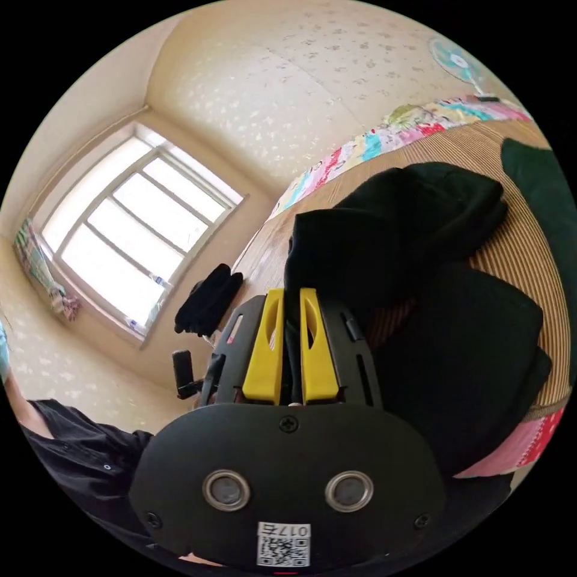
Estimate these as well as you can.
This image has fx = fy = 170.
The camera depth at pixel column 196, row 181 is 1.65m.
Looking at pixel column 202, row 244 and pixel column 220, row 294, the one further back is pixel column 202, row 244.
Of pixel column 156, row 383 and pixel column 163, row 186, the camera is farther from pixel column 163, row 186.
Pixel column 256, row 198 appears at a camera distance of 1.88m.
Measured from the camera, pixel column 222, row 320 is 0.74m away.
The direct distance between pixel column 256, row 198 and pixel column 163, row 186 works out to 1.18m.
Pixel column 196, row 181 and pixel column 220, row 294 are 1.88m apart.
